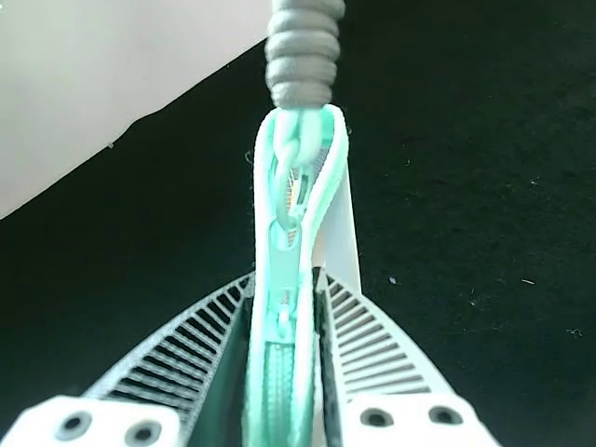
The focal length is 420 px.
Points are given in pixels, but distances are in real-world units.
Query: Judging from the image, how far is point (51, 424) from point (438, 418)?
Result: Roughly 0.068m
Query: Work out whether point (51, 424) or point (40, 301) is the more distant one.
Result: Point (40, 301)
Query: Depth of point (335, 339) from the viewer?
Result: Roughly 0.101m
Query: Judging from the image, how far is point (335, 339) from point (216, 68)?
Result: Roughly 0.492m
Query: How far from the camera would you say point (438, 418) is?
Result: Roughly 0.077m
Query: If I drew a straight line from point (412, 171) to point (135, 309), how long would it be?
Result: Roughly 0.291m
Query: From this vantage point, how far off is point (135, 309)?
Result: Roughly 0.411m
